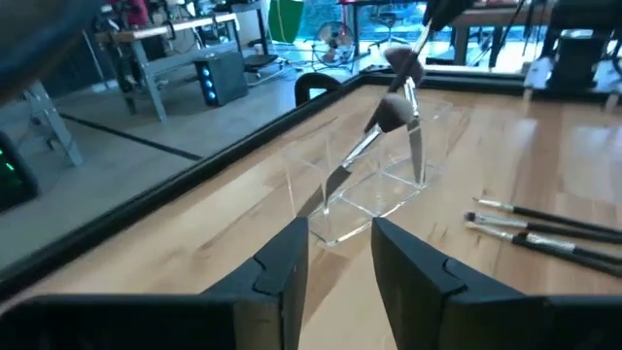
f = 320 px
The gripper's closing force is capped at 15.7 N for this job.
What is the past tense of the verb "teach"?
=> Taught
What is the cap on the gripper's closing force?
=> The closing force is capped at 15.7 N.
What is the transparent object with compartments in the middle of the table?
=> It is a clear plastic organizer.
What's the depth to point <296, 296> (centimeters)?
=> about 7.9 cm
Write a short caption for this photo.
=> A robot gripper faces a clear organizer holding makeup brushes on a wooden tabletop.
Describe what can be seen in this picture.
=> A black two-fingered gripper is over a wood-grain table with brushes standing in a transparent holder and more brushes lying to the right, with a cluttered workspace behind.
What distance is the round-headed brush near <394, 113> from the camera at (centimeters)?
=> about 25.3 cm
